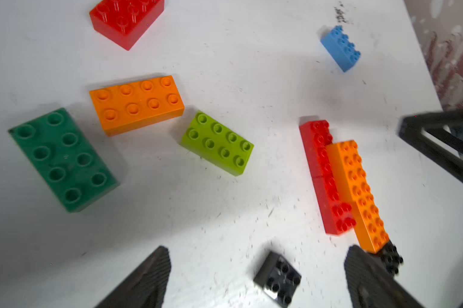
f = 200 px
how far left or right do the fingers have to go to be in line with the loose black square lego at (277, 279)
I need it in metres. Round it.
0.02 to the right
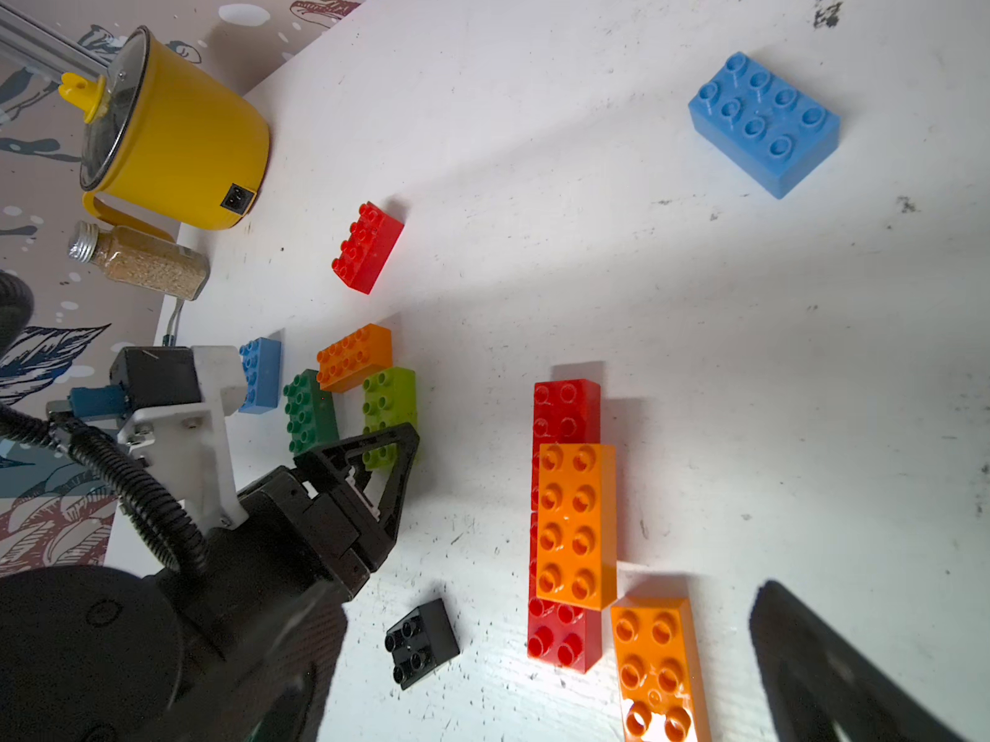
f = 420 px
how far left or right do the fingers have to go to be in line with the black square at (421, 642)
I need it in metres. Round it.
0.07 to the left
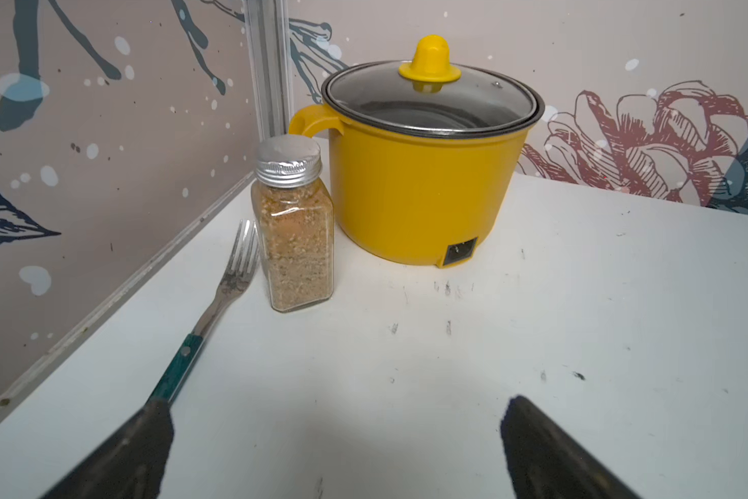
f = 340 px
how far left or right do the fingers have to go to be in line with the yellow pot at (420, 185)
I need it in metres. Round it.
0.06 to the right
